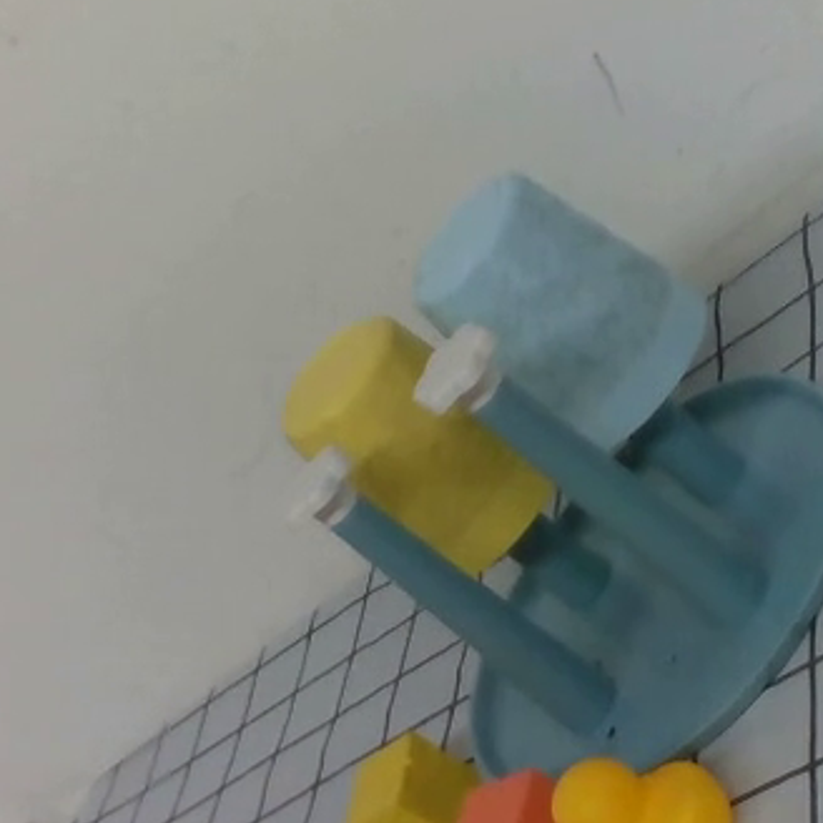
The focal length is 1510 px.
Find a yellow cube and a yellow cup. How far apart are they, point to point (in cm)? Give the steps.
Yellow cube: pixel (412, 786), depth ≈ 56.9 cm
Yellow cup: pixel (440, 472), depth ≈ 54.3 cm
Gap across the image ≈ 11.8 cm
Depth gap = 56.9 - 54.3 = 2.6 cm
Straight-line distance = sqrt(gap across the image^2 + depth gap^2) = sqrt(11.8^2 + 2.6^2) = 12.1 cm
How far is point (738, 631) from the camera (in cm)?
46.8
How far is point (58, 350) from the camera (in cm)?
69.8
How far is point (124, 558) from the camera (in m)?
0.80
